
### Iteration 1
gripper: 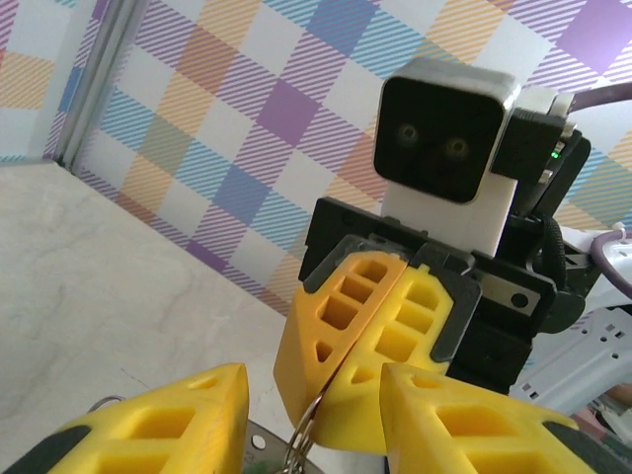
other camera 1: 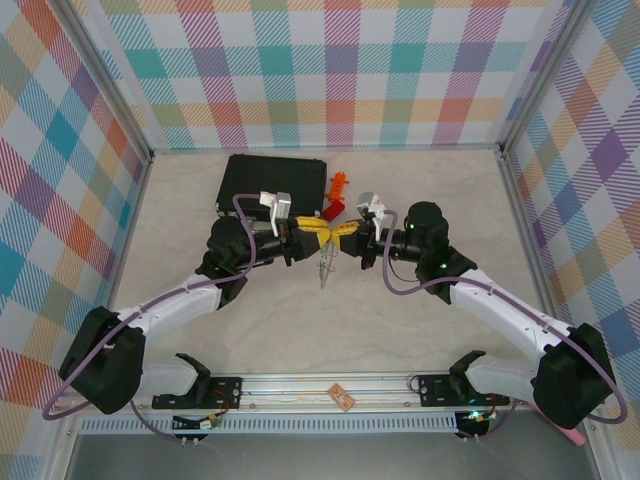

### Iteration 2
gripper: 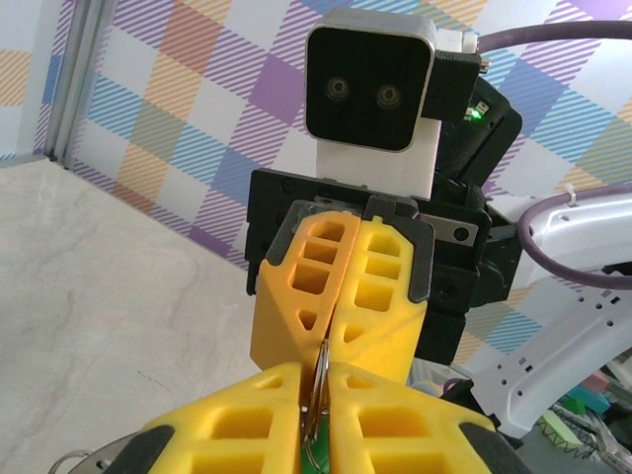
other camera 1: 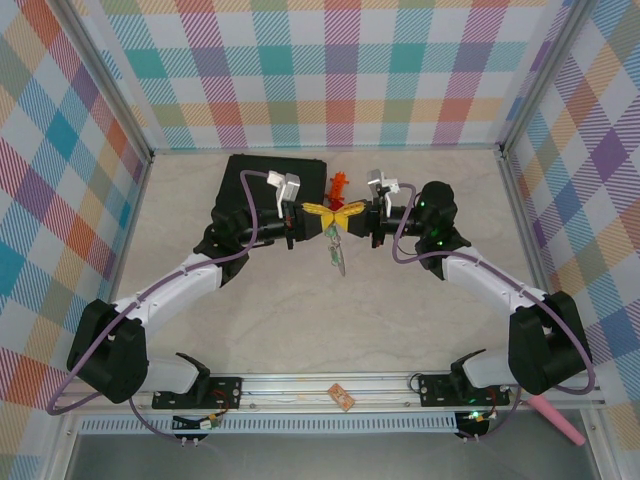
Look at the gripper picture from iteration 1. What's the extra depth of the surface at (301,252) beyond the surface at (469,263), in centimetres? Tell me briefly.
Something like 60.7 centimetres.

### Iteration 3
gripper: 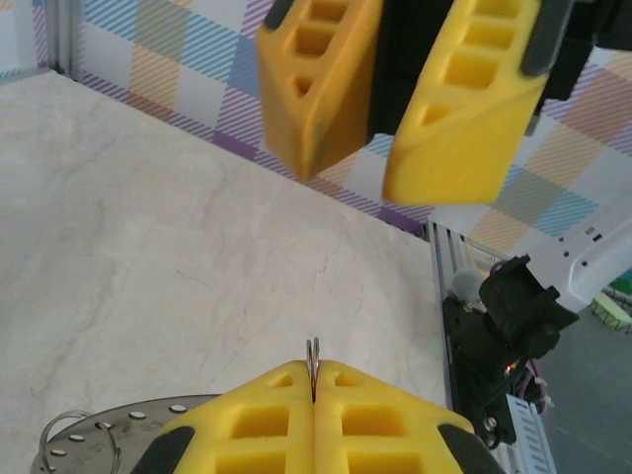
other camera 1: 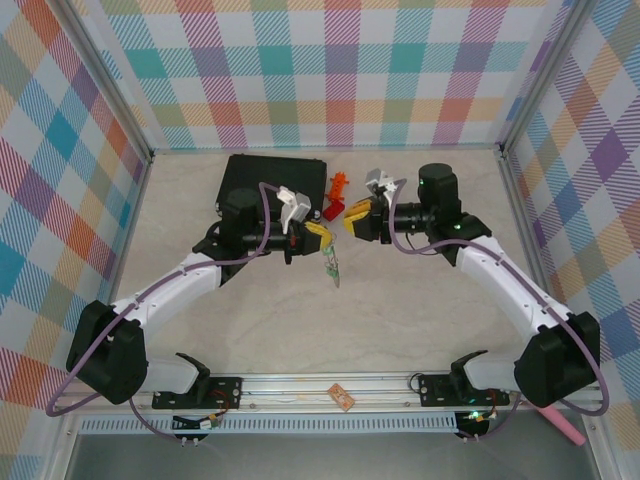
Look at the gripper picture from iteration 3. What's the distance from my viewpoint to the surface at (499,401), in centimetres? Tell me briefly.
45.5 centimetres.
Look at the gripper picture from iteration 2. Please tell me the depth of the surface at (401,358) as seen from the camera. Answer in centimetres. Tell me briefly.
That's 10.4 centimetres.
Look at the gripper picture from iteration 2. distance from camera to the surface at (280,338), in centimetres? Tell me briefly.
10.3 centimetres.
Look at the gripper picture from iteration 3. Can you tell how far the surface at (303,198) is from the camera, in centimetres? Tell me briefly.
Roughly 63.6 centimetres.
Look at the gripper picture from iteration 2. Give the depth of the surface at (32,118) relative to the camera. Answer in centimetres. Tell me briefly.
Around 66.6 centimetres.
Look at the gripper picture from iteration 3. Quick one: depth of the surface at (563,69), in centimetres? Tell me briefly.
About 12.4 centimetres.
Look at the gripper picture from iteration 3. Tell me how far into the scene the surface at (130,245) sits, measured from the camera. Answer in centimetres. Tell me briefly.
Depth: 42.8 centimetres.
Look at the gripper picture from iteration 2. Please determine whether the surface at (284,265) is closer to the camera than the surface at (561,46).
Yes.
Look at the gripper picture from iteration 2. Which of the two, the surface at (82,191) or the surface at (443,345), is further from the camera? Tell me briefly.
The surface at (82,191) is further.
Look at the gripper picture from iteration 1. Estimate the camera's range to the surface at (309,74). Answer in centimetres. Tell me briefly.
I'd estimate 66.9 centimetres.
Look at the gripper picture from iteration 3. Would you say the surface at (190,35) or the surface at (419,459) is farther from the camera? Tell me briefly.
Looks like the surface at (190,35).
